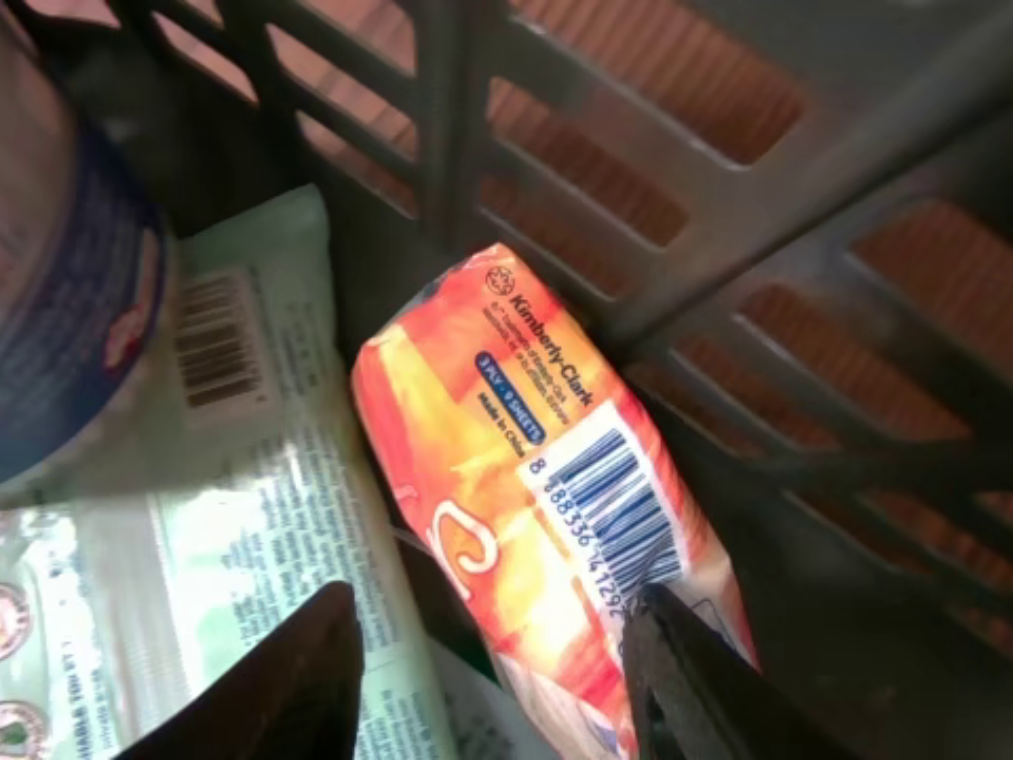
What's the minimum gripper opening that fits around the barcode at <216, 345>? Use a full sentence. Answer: The real-world width of the barcode at <216, 345> is close to 1.4 cm.
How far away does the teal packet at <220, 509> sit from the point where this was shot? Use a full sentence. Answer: From the lens, the teal packet at <220, 509> is about 11.8 cm away.
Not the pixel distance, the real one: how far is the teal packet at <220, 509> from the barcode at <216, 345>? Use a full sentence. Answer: A string stretched from the teal packet at <220, 509> to the barcode at <216, 345> would measure 3.0 cm.
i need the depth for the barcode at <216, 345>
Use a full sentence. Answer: From the viewpoint of this photo, the barcode at <216, 345> is 12.4 cm away.
